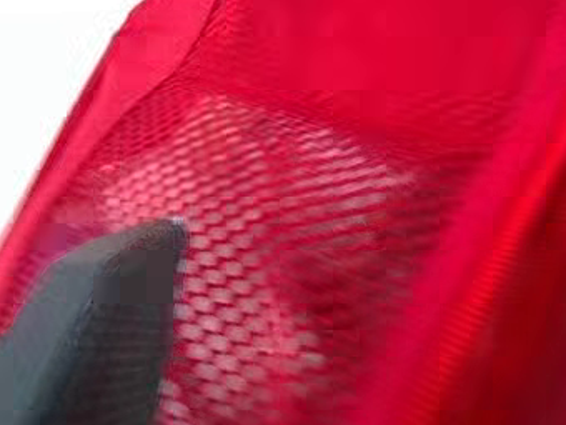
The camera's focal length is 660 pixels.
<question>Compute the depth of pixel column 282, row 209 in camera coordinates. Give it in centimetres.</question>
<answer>13.9 cm</answer>
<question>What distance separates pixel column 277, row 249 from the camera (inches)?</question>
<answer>5.3 in</answer>
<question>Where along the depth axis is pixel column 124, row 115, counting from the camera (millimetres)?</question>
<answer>178 mm</answer>
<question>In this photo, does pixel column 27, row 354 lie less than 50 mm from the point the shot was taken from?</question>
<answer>No</answer>
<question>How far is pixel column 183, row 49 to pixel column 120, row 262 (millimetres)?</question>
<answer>118 mm</answer>
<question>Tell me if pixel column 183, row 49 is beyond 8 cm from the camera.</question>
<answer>Yes</answer>
